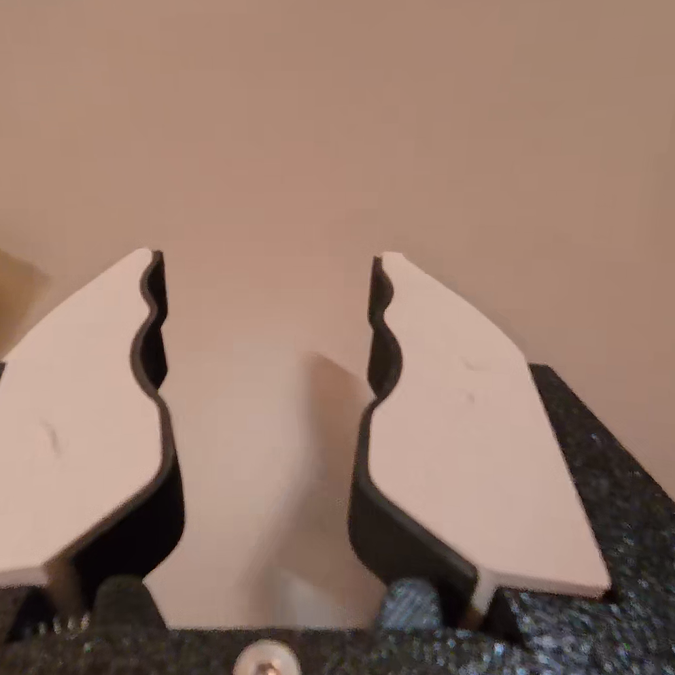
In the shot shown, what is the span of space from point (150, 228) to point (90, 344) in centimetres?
16.0

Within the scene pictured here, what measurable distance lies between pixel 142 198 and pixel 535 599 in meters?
0.229

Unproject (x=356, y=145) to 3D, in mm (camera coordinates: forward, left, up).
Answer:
(227, -6, 82)

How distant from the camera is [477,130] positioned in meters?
0.219

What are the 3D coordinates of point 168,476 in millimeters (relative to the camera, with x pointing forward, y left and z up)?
(72, 23, -18)

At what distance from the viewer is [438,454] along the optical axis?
79 millimetres

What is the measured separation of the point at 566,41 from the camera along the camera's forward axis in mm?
222

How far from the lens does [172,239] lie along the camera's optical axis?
231 millimetres

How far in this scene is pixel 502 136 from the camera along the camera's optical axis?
0.216 m

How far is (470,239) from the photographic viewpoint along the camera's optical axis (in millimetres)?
208

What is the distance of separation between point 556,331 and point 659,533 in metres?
0.128

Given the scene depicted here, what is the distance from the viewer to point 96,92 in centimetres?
26.3

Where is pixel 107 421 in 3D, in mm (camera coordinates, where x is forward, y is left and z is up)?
(77, 34, -12)

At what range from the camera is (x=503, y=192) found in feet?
0.689

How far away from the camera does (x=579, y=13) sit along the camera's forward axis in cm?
22.4
